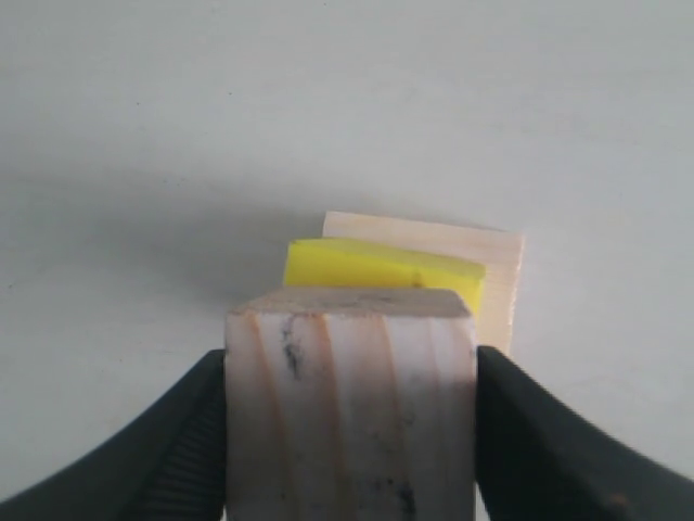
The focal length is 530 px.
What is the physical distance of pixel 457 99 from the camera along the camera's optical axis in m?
0.29

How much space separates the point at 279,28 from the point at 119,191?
0.15 m

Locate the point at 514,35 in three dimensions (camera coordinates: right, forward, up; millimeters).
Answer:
(88, 281, 107)

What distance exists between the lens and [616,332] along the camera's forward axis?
0.27m

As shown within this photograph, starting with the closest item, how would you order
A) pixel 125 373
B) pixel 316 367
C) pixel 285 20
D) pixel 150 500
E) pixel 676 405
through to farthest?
1. pixel 150 500
2. pixel 316 367
3. pixel 676 405
4. pixel 285 20
5. pixel 125 373

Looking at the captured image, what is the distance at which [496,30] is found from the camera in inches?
11.17

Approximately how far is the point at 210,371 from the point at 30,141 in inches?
13.24

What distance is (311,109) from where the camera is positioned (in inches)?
12.30

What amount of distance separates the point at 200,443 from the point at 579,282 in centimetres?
23.6

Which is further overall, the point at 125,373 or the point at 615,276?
the point at 125,373

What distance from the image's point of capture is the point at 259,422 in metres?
0.09

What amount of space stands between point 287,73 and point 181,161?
0.09 metres

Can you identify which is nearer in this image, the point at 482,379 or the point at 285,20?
the point at 482,379

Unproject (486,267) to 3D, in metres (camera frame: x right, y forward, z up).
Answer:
(0.055, 0.209, -0.011)

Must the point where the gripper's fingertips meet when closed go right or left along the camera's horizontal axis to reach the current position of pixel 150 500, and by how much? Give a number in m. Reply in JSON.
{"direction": "left", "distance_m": 0.027}

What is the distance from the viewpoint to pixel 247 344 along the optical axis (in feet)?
0.33

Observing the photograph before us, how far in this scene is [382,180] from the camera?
0.30 m

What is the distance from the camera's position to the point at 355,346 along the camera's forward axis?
0.10 m

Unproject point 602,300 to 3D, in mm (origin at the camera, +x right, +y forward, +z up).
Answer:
(130, 273, -31)

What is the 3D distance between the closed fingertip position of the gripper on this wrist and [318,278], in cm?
5.1

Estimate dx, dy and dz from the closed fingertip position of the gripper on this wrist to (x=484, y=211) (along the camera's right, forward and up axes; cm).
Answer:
(7.3, 16.7, 4.9)

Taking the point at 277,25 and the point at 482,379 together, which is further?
the point at 277,25

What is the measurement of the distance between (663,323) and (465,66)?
16.4 centimetres

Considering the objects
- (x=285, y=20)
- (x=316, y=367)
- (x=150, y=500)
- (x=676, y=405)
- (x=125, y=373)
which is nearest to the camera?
(x=150, y=500)

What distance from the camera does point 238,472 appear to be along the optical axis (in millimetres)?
71

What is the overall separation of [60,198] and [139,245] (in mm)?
68

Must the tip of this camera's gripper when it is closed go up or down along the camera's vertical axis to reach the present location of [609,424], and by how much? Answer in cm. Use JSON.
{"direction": "down", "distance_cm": 6.0}
